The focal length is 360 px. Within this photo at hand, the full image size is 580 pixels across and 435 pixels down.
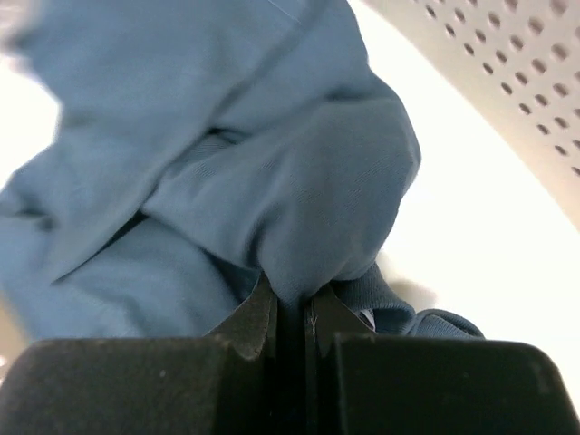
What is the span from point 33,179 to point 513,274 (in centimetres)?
24.9

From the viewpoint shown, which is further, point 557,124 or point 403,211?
point 403,211

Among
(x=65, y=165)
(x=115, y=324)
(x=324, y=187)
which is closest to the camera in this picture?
(x=324, y=187)

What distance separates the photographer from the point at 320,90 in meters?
0.15

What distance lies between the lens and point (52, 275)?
0.17m

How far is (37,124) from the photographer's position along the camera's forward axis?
202 mm

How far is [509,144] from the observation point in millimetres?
166

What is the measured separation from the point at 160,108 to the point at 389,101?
0.330 ft

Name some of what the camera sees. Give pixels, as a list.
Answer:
- teal-blue t-shirt [272, 172]

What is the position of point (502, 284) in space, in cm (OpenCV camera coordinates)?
(10.6, 3.3, 18.0)

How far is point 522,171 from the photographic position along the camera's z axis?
17.0cm

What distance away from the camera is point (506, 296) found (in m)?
0.18

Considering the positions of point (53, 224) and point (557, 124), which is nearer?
point (557, 124)

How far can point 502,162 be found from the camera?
17.2 centimetres

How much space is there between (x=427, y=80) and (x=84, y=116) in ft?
0.55

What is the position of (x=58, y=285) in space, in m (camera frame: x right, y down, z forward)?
(-0.113, 0.032, 0.169)

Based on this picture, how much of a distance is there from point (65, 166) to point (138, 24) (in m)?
0.07

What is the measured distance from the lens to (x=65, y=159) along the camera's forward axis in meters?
0.17
